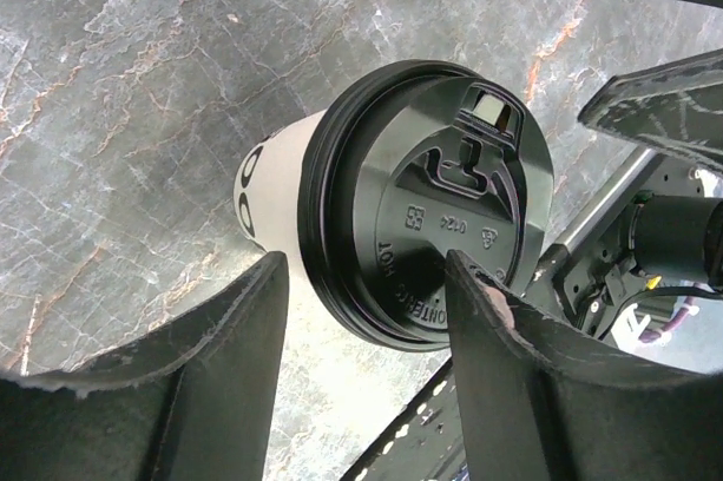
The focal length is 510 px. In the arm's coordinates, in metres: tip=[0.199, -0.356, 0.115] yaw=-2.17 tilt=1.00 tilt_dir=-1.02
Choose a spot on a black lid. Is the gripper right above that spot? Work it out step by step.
Black lid: at (427, 165)
Where the gripper would land: (364, 263)
Offset right in the picture ~ 0.012 m
Offset up in the picture ~ 0.028 m
Picture right, in the arm's axes = (cos(yaw), sin(yaw)) = (cos(-2.17), sin(-2.17)) = (-0.564, -0.826)
Picture up, in the arm's axes = (-sin(yaw), cos(yaw)) = (0.826, -0.564)
Move = offset right * picture right + offset up * picture up = 0.012 * (-0.564, -0.826) + 0.028 * (0.826, -0.564) = (0.016, -0.026) m
Goal = tip + move = (0.199, -0.356) + (0.016, -0.026) = (0.215, -0.382) m
Distance to move = sqrt(0.016**2 + (-0.026)**2) = 0.031 m
Lined up (within 0.02 m)? 0.031 >= 0.02, so no
